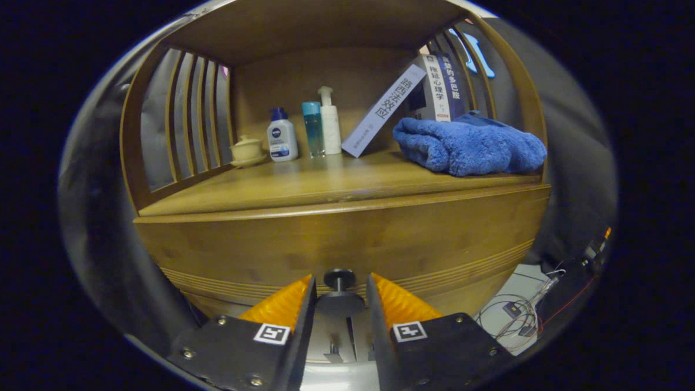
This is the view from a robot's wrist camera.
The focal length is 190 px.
* **Euclidean the book at (382,111)–the saucer at (246,163) (cm):** 30.9
* **far object the saucer at (246,163) vs pixel (248,197):** saucer at (246,163)
* **depth reading for the book at (382,111) (cm):** 29.8
